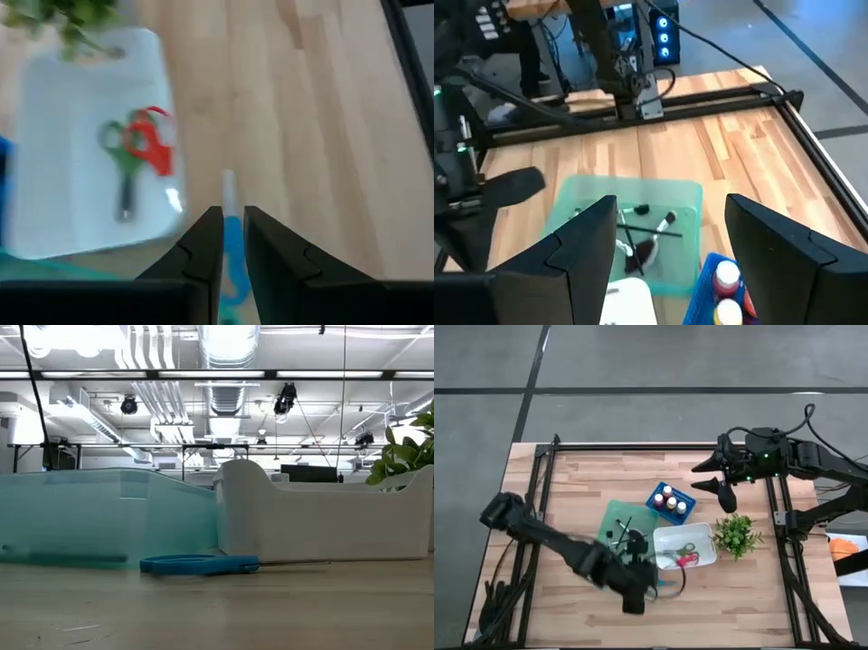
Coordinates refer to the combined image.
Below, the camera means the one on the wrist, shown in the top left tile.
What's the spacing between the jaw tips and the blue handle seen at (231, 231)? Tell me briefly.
18.3 cm away.
